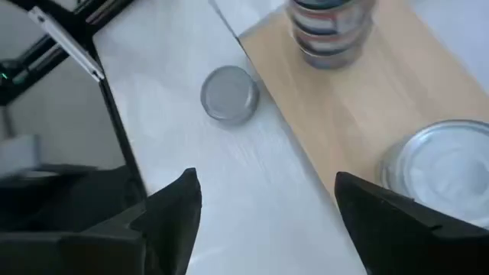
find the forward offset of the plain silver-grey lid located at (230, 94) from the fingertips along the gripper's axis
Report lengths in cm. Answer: 26.7 cm.
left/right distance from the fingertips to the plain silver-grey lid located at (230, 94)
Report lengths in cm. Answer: 3.6 cm left.
